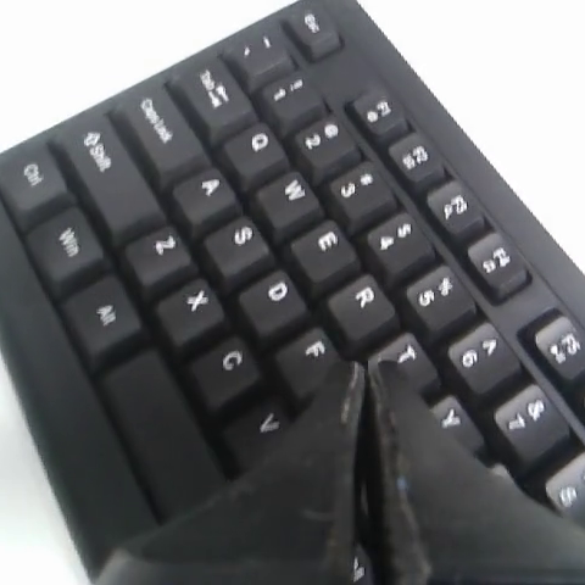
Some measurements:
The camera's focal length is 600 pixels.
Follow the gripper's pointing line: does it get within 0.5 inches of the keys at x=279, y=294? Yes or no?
no
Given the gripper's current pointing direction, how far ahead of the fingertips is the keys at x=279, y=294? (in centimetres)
4.5 centimetres
